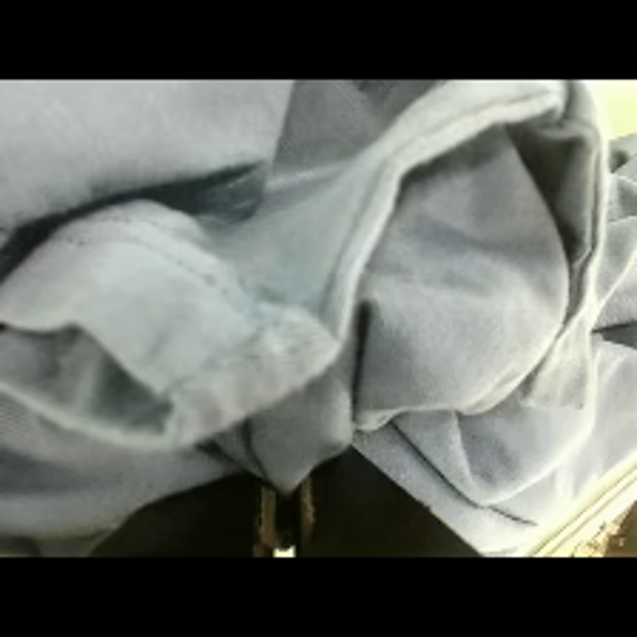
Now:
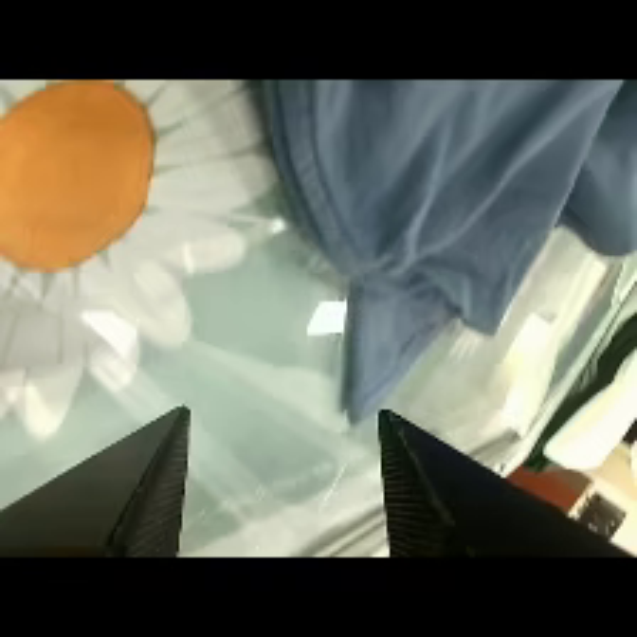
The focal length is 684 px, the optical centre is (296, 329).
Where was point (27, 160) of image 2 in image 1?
out of view
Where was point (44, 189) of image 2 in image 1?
out of view
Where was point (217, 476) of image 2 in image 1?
out of view
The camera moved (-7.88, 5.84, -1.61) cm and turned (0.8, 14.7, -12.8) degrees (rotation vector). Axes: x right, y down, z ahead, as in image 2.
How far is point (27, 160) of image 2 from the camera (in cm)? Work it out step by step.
Match in image 1: out of view, so can't triangulate
Estimated depth ~ 12.4 cm
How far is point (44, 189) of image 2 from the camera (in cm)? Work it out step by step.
Match in image 1: out of view, so can't triangulate
Estimated depth ~ 13.0 cm
